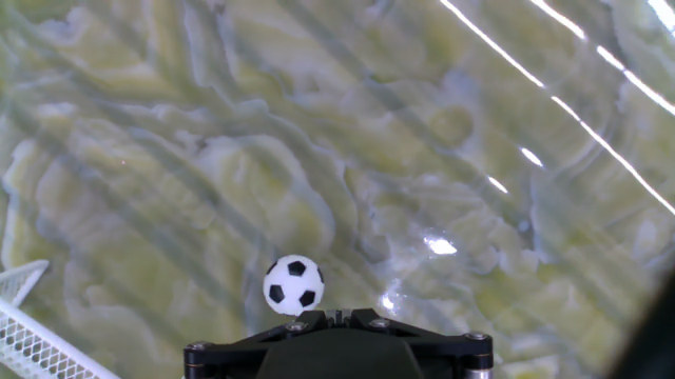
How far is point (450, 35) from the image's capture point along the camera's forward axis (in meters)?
0.29

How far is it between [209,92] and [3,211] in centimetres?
14.3

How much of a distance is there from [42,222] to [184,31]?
0.14 metres

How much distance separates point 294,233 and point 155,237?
0.09 metres

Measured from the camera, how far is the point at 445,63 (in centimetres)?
29.4

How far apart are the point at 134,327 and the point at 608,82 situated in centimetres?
33.2

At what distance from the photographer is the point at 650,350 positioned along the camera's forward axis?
31.4cm

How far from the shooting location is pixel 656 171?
305 millimetres

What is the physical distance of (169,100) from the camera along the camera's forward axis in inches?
11.37

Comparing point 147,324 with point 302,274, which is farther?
point 147,324

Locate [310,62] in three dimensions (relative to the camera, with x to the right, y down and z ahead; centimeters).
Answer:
(-1.9, -8.2, 29.1)

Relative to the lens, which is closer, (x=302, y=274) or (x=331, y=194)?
(x=302, y=274)

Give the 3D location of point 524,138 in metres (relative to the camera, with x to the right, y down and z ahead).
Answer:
(0.115, -0.036, 0.300)

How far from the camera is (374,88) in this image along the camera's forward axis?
0.965 feet

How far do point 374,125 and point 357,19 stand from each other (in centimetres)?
6.5

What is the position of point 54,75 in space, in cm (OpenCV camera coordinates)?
(-17.1, -7.2, 28.5)

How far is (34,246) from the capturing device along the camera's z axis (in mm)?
290

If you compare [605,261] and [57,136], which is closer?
[57,136]

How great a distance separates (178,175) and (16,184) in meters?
0.10

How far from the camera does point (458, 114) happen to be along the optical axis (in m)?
0.30

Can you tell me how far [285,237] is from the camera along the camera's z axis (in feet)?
0.98
